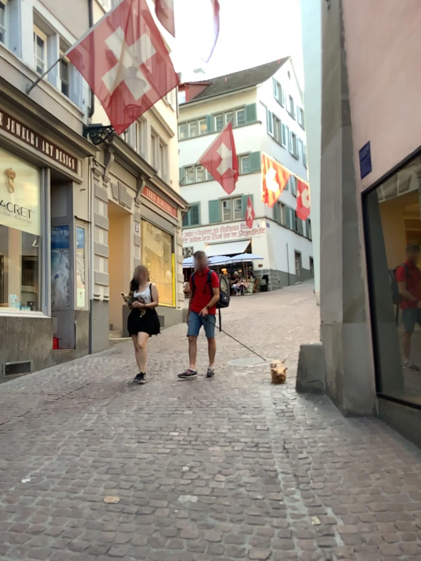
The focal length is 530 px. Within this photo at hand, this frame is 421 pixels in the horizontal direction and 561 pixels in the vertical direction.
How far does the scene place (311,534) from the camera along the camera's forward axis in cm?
264

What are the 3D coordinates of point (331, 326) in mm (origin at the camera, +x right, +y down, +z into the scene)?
(1131, 424, 4966)

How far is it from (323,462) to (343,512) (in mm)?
702

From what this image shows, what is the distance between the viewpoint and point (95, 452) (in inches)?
150

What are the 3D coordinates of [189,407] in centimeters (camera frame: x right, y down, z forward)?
(-20, 121, 503)

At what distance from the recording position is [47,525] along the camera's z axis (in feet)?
8.94

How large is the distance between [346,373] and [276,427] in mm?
928

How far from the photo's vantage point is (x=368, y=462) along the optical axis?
11.6 ft

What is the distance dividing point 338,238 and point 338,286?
17.6 inches

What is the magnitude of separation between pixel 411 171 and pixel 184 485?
283 centimetres

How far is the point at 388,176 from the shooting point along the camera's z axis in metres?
4.21

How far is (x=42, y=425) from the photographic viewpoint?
4.51 metres

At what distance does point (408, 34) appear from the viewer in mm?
3667

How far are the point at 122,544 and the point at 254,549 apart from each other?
63 centimetres

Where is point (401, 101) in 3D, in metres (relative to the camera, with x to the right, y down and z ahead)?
(1.39, -1.30, 3.85)

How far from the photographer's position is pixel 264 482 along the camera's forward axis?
3267 mm

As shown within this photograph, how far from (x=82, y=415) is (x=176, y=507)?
2103 millimetres

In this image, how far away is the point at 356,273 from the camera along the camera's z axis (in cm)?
482
